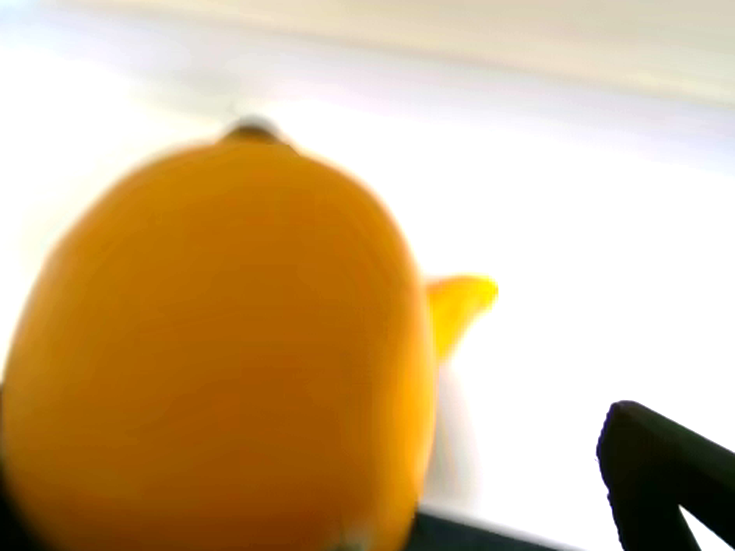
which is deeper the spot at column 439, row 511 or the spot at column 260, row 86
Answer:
spot at column 260, row 86
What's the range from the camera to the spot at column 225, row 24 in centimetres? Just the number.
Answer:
26.3
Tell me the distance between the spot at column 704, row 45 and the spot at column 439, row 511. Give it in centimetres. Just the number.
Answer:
21.9
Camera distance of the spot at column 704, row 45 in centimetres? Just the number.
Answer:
22.3
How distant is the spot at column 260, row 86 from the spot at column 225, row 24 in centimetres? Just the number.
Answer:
5.0
